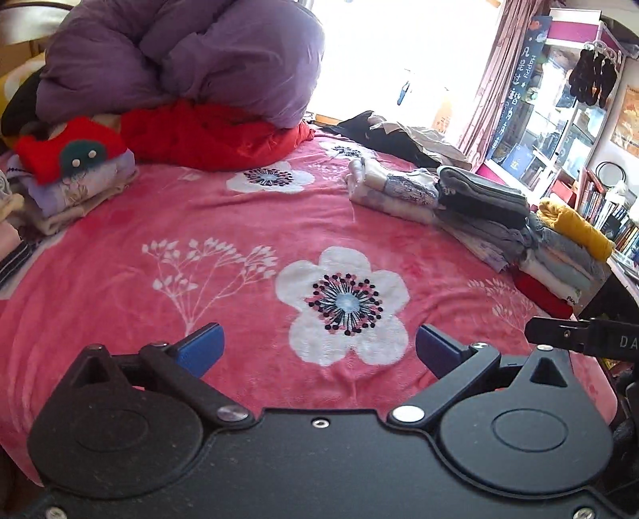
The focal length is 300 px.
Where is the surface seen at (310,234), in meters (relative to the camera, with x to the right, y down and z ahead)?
(-0.018, -0.040, 0.530)

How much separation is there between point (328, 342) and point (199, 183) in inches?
16.81

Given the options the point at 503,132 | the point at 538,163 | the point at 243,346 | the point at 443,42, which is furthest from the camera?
the point at 443,42

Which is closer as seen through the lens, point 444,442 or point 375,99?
point 444,442

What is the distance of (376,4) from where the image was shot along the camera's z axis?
7.516ft

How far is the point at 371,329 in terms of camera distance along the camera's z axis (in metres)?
0.405

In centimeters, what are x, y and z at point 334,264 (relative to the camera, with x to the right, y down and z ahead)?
(2.1, 1.1, 48.8)

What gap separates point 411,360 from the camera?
0.379 m

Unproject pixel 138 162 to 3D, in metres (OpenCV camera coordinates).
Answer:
(-0.422, -0.220, 0.570)

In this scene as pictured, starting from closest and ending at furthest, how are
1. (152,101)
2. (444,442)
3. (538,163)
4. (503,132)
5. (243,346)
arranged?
(444,442)
(243,346)
(152,101)
(538,163)
(503,132)

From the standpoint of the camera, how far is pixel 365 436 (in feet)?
0.176

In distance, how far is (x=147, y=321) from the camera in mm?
307

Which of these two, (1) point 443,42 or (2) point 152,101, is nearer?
(2) point 152,101

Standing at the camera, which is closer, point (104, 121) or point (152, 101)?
point (104, 121)

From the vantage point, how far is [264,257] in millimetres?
454

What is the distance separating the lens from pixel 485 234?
0.627 m

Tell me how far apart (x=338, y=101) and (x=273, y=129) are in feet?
9.178

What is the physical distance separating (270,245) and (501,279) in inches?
20.69

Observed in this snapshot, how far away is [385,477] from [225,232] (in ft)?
1.545

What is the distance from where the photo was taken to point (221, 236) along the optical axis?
0.465 meters

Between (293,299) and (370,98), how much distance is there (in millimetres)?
3355

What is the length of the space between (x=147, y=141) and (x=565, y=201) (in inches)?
79.78

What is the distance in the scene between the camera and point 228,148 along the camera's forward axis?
2.037 ft
